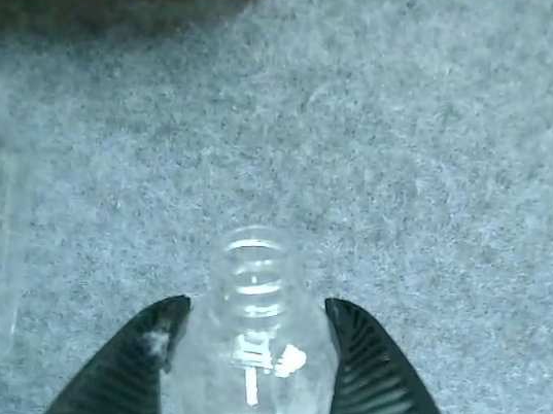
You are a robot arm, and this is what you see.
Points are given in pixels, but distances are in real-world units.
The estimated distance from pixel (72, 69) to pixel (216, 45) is 6 cm.
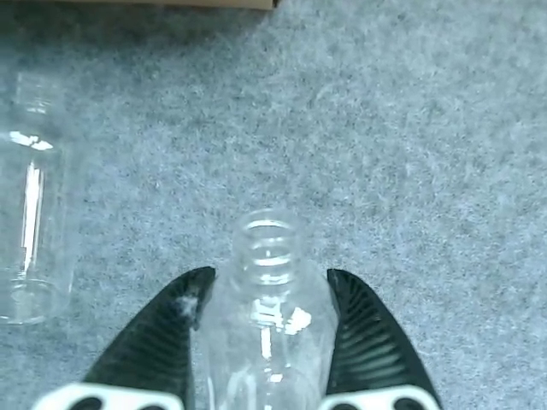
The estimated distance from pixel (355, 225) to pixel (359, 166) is 3 cm.
